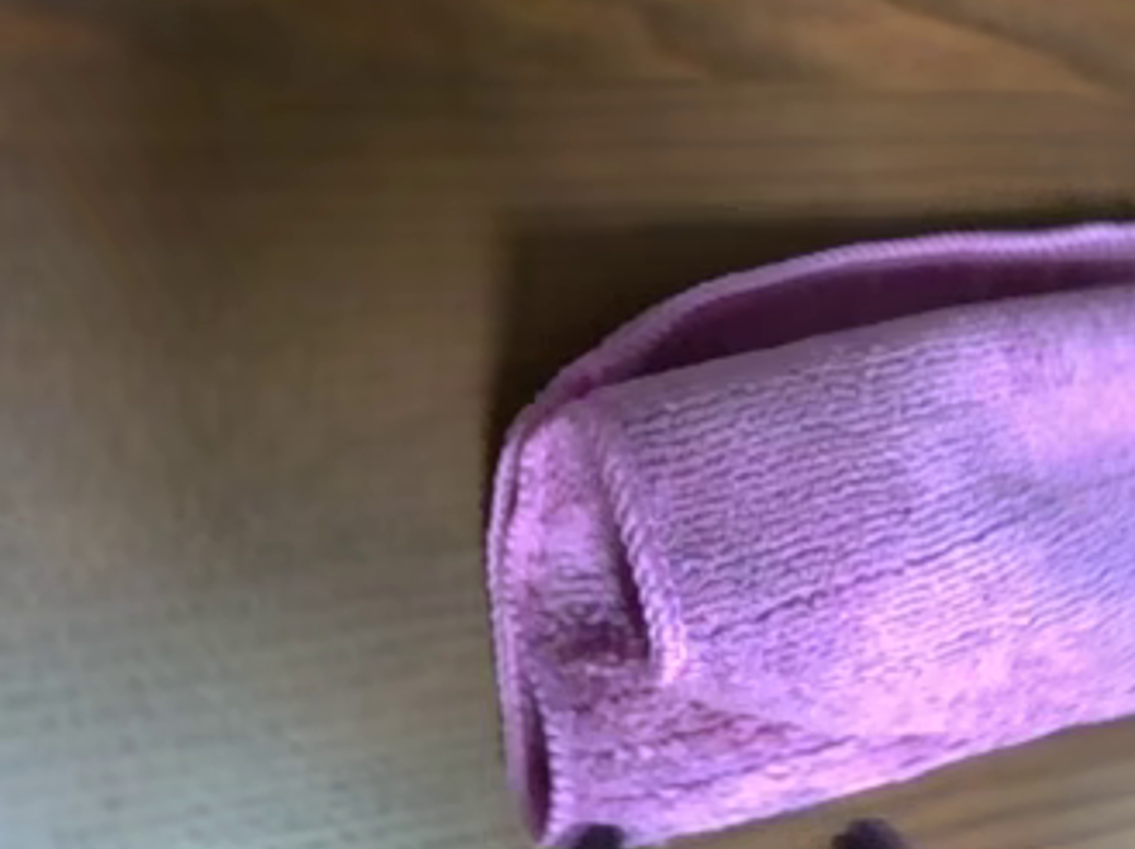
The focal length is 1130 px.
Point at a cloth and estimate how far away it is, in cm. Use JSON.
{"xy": [964, 488], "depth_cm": 18.2}
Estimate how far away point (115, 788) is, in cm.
16.5
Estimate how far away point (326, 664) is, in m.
0.176
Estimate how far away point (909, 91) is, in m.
0.211
